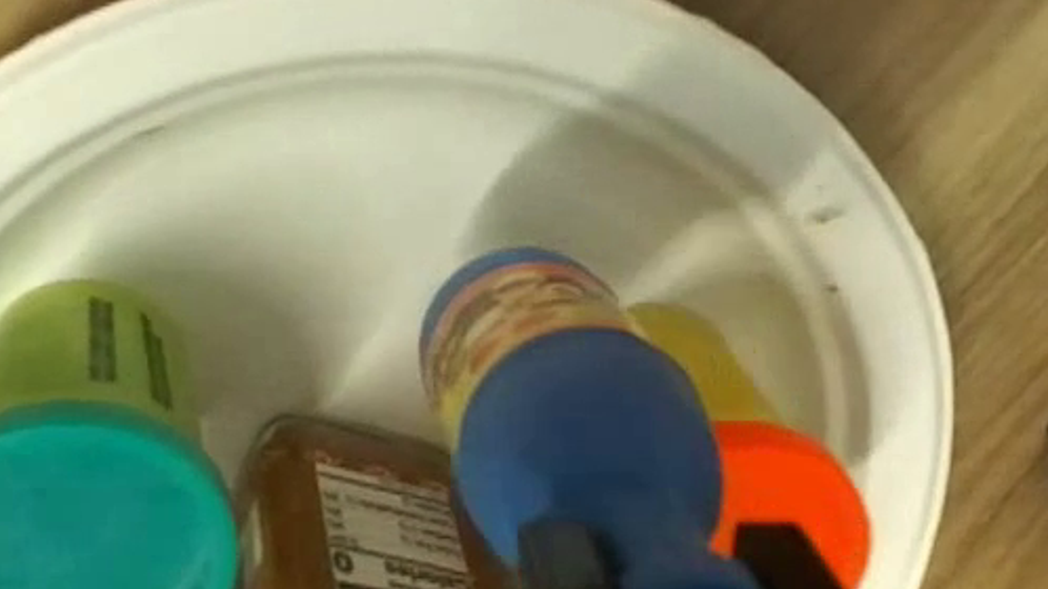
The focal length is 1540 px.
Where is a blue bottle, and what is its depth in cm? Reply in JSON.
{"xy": [575, 421], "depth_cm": 18.5}
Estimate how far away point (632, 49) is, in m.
0.237
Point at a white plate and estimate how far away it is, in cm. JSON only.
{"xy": [341, 116], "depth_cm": 25.5}
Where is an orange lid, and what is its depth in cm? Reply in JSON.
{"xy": [779, 474], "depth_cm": 24.6}
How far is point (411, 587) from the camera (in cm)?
25.5
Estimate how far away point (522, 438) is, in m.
0.188
